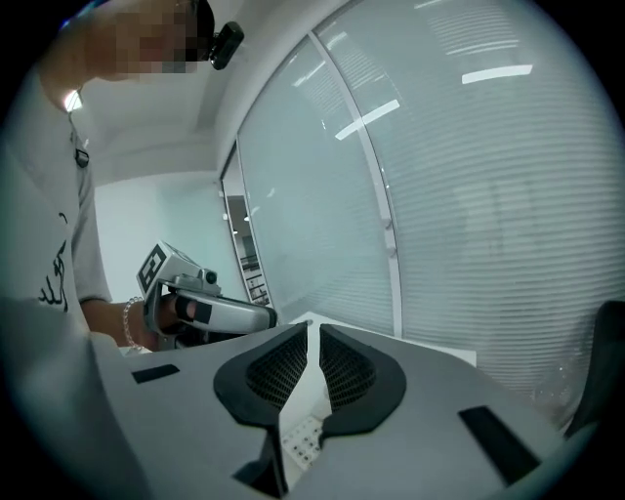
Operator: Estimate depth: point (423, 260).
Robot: Looks like 40.8 centimetres.
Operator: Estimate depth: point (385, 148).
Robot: Looks like 41.3 centimetres.
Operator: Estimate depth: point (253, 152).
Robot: Looks like 96.8 centimetres.
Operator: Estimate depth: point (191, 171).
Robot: Looks like 155.4 centimetres.
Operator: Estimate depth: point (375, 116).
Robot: Looks like 39.7 centimetres.
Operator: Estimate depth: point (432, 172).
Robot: Looks like 33.7 centimetres.
